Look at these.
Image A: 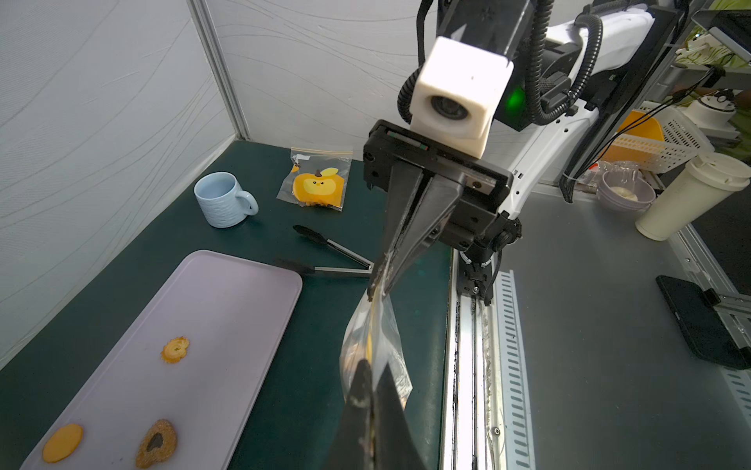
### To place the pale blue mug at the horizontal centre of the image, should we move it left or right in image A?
right

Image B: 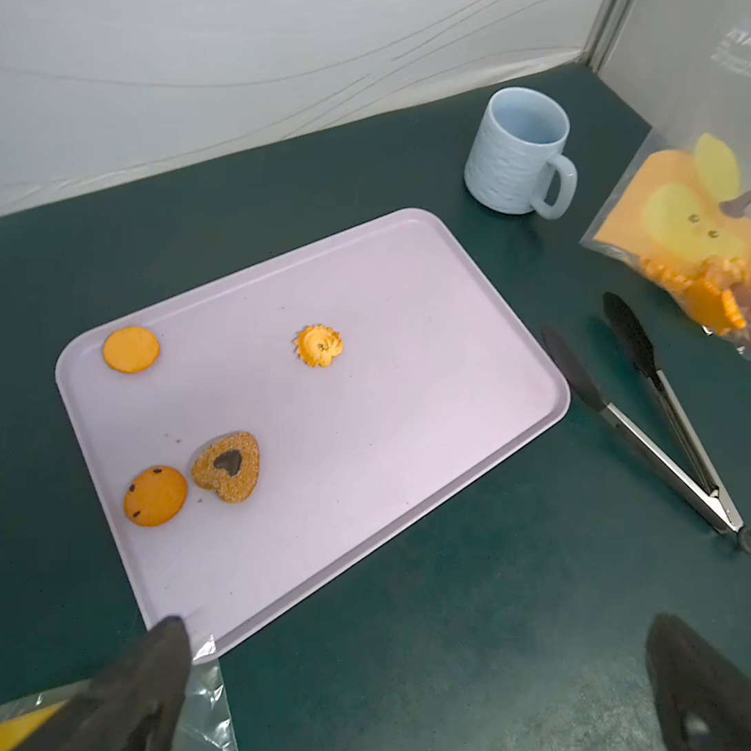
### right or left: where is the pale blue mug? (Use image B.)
right

